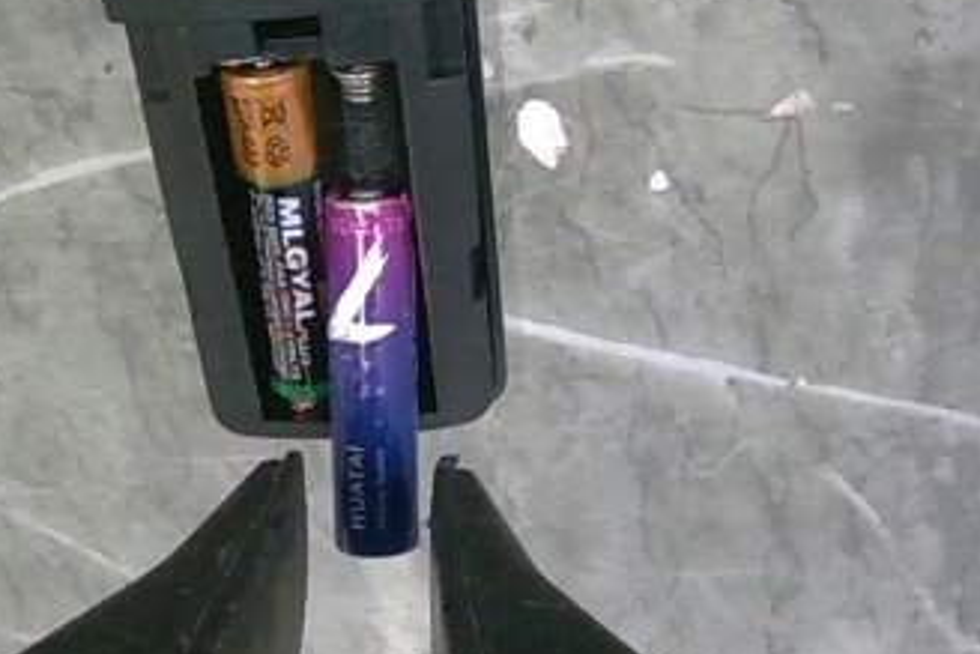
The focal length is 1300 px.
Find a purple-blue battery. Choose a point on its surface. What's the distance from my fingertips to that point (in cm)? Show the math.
Where the fingertips would meet: at (361, 494), depth ≈ 14.9 cm
Purple-blue battery: at (366, 219), depth ≈ 14.4 cm
Forward = object depth − fingertip depth = 14.4 − 14.9 = -0.5 cm
Right of the fingertips ≈ 0.1 cm
Down from the fingertips ≈ -3.1 cm
Total distance = √(forward² + right² + down²) = √((-0.5)² + 0.1² + (-3.1)²) = 3.1 cm
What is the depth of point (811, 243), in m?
0.159
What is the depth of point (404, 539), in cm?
15.3
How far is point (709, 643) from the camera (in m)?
0.196
